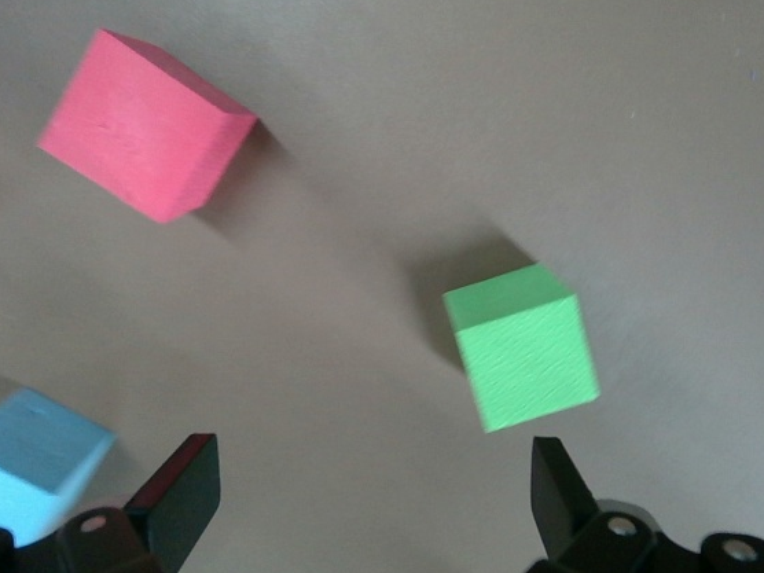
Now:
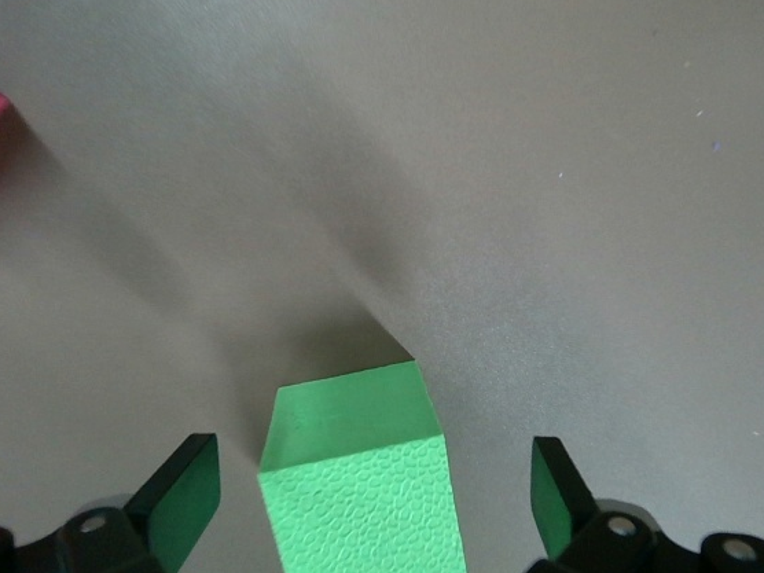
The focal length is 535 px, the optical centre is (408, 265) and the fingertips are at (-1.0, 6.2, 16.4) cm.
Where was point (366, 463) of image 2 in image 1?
[523, 320]
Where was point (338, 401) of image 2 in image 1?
[494, 290]
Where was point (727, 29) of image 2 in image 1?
out of view
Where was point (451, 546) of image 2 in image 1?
[586, 372]
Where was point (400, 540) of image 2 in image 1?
[551, 371]
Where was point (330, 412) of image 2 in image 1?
[489, 298]
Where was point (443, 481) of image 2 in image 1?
[576, 328]
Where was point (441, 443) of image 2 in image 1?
[572, 302]
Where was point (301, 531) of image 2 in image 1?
[486, 368]
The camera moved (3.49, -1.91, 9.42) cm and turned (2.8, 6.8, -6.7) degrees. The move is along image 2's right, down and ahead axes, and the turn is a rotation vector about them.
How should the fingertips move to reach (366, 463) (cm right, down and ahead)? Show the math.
Same point in image 1: (523, 320)
Lens distortion: small
Corrected for the turn = (523, 320) rotated by (-2.8, -6.8, 6.7) degrees = (450, 355)
Disparity in y = 355 − 463 = -108 px
Pixels from centre = 355 − 265 = 90 px
Depth = (focal length × move down − pixels from centre × move ahead) ÷ disparity = (535 × (-1.91) − 90 × 9.42) ÷ (-108) = (-1021.85 − 847.8) ÷ (-108) = -1869.65 ÷ (-108) = 17.3 cm
Right of the camera = (x − centre x) × depth ÷ focal length = (366 − 408) × 17.3 ÷ 535 = -1.4 cm
Down from the camera = (y − centre y) × depth ÷ focal length = (463 − 265) × 17.3 ÷ 535 = 6.4 cm
From the fingertips = (right, down, depth) − fingertips = (-1.4, 6.4, 17.3) − (-1.0, 6.2, 16.4) = (-0.4, 0.2, 0.9) cm
Would the fingertips close on that exact spot? maybe
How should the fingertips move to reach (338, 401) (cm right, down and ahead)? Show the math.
Same point in image 1: (494, 290)
Lens distortion: small
Corrected for the turn = (494, 290) rotated by (-2.8, -6.8, 6.7) degrees = (425, 322)
Disparity in x = 425 − 338 = 87 px
Pixels from centre = 425 − 408 = 17 px
Depth = (focal length × move right − pixels from centre × move ahead) ÷ disparity = (535 × 3.49 − 17 × 9.42) ÷ 87 = (1867.15 − 160.14) ÷ 87 = 1707.01 ÷ 87 = 19.6 cm
Right of the camera = (x − centre x) × depth ÷ focal length = (338 − 408) × 19.6 ÷ 535 = -2.6 cm
Down from the camera = (y − centre y) × depth ÷ focal length = (401 − 265) × 19.6 ÷ 535 = 5.0 cm
From the fingertips = (right, down, depth) − fingertips = (-2.6, 5.0, 19.6) − (-1.0, 6.2, 16.4) = (-1.6, -1.2, 3.2) cm
Would the fingertips close on that exact spot? no
